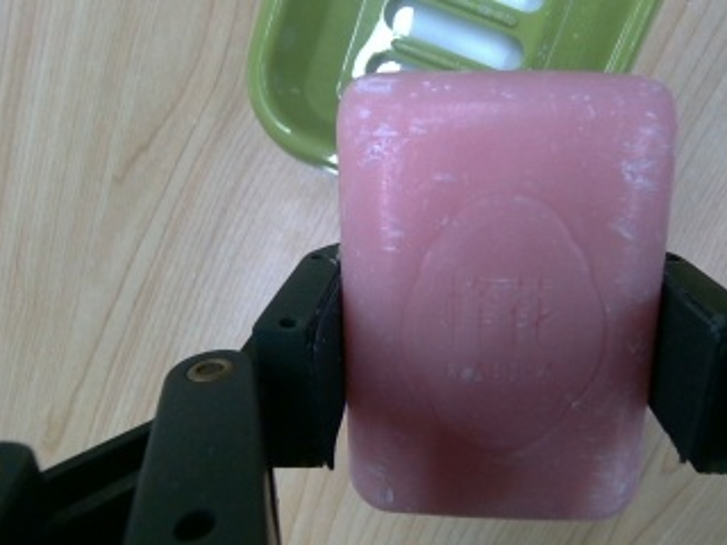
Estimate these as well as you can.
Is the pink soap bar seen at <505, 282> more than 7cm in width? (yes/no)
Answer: No.
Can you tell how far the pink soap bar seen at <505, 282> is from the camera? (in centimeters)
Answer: 7.3
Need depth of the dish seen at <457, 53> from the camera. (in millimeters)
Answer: 149
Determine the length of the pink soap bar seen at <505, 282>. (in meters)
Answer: 0.071
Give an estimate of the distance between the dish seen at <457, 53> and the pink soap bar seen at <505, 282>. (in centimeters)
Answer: 10.2
